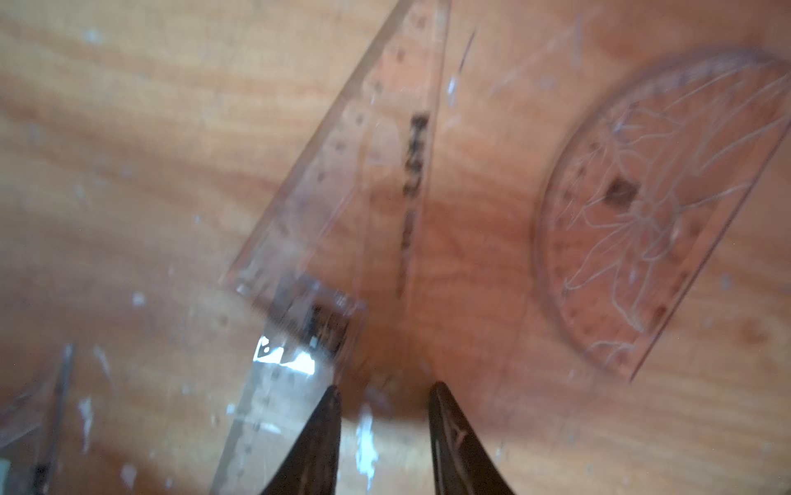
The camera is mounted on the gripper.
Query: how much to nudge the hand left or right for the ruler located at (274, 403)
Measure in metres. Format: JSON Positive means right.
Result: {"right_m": -0.040}
